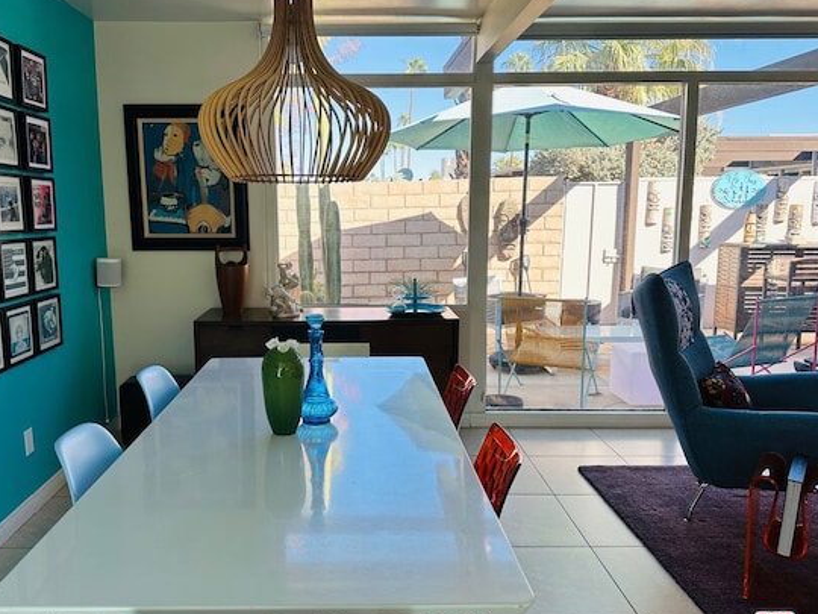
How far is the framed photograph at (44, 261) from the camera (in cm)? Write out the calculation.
Endpoints: (43, 239), (46, 290)
Actual span ≈ 25.4 cm
Span in the image = √((46 − 43)² + (290 − 239)²) = 51 px
Focal length ≈ 640 px
Depth = focal length × actual span ÷ span in the image = 640 × 25.4 ÷ 51 = 318.7 cm
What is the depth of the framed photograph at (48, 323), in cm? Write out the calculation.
Endpoints: (47, 298), (50, 349)
Actual span ≈ 25.9 cm
Span in the image = √((50 − 47)² + (349 − 298)²) = 51 px
Depth = focal length × actual span ÷ span in the image = 640 × 25.9 ÷ 51 = 325.0 cm
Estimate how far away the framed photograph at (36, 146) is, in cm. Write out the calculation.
Endpoints: (37, 116), (39, 170)
Actual span ≈ 26.4 cm
Span in the image = √((39 − 37)² + (170 − 116)²) = 54 px
Depth = focal length × actual span ÷ span in the image = 640 × 26.4 ÷ 54 = 312.9 cm
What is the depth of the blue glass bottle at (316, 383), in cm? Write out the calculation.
Endpoints: (321, 313), (316, 425)
Actual span ≈ 36.5 cm
Span in the image = √((321 − 316)² + (425 − 313)²) = 112 px
Depth = focal length × actual span ÷ span in the image = 640 × 36.5 ÷ 112 = 208.6 cm
